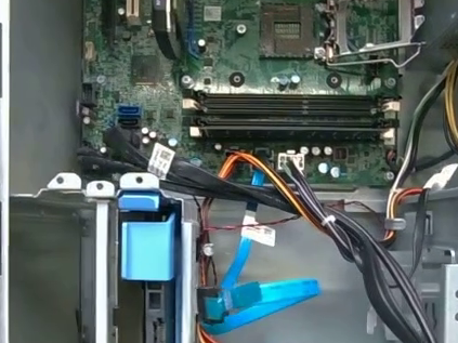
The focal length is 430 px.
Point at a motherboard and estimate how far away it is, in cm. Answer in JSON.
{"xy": [205, 57], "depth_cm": 32.9}
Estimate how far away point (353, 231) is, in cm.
27.2
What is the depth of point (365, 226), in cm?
33.9
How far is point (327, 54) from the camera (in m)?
0.325
